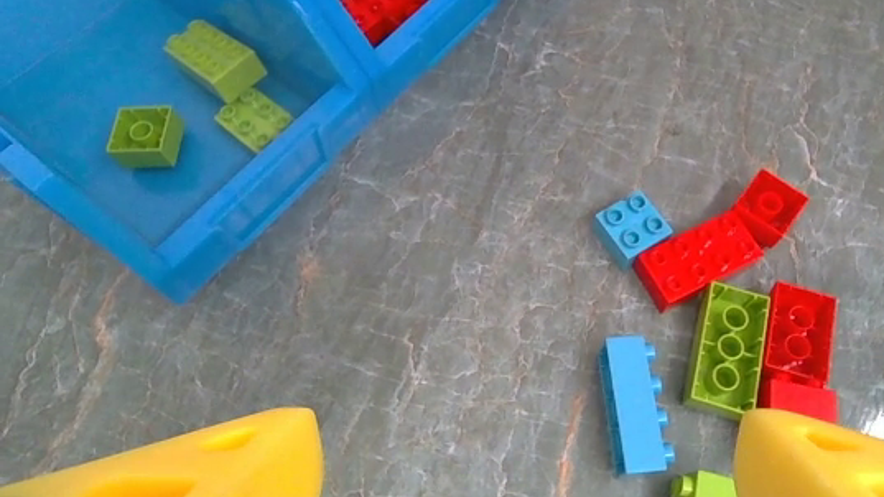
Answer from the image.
**If the picture loses rows of pixels from its top, does the small red lego at pixel (769,204) outlast the green brick at pixel (214,58)? Answer in JSON.**
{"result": "yes"}

**If this image were rotated a full 360 degrees, on which side of the green brick at pixel (214,58) would the small red lego at pixel (769,204) be, right or left? Answer in JSON.**
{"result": "right"}

**Would taping a card over the left half of the image leave the yellow-green lego at pixel (148,132) mostly uncovered? Answer in JSON.**
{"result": "no"}

